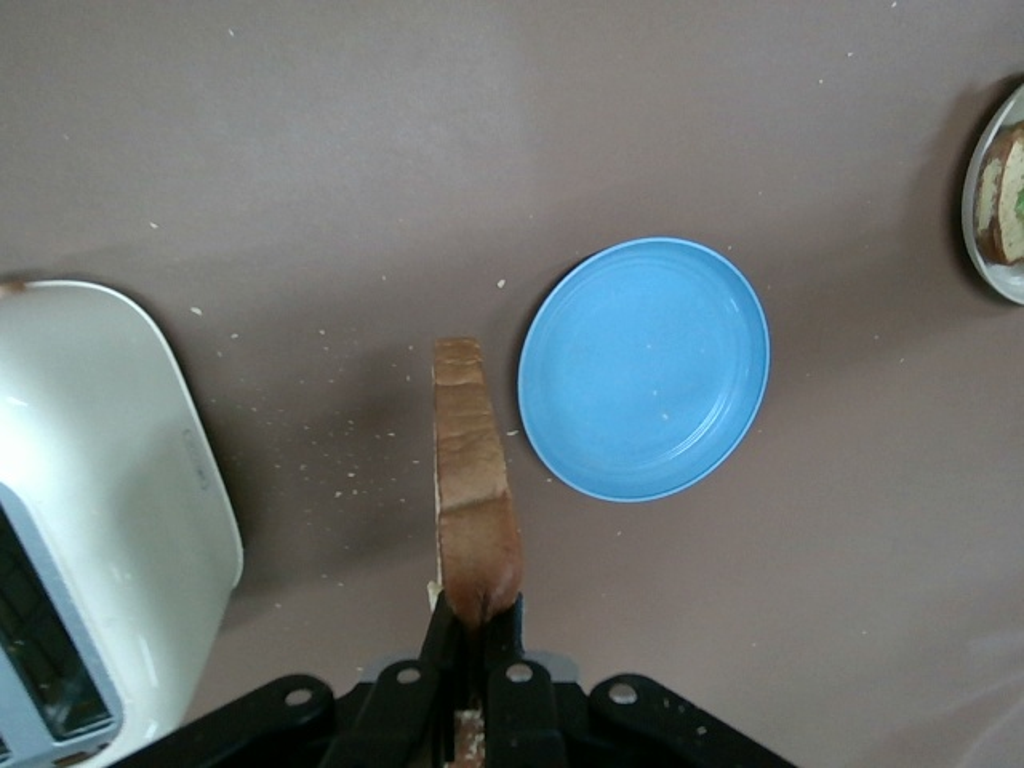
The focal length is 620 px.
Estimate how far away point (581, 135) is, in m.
0.42
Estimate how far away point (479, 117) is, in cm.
39.8
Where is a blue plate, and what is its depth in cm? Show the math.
Position in the image: (645, 360)
Edge pixels: (644, 239), (644, 500)
Apparent size = 500 − 239 = 261 px
Real size ≈ 19.7 cm
Depth = focal length × real size ÷ apparent size = 620 × 19.7 ÷ 261 = 46.8 cm
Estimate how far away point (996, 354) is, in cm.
55.9
